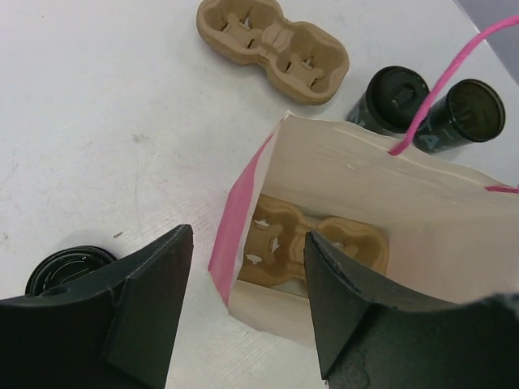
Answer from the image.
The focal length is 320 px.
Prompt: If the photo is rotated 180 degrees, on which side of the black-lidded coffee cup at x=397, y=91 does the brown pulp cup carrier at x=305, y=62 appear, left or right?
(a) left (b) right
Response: (b) right

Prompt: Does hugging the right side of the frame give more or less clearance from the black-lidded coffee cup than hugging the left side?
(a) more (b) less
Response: (b) less

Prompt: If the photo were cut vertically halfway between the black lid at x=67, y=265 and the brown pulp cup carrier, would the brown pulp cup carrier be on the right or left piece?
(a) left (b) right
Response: (b) right

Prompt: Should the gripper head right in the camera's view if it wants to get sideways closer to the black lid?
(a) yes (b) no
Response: (b) no

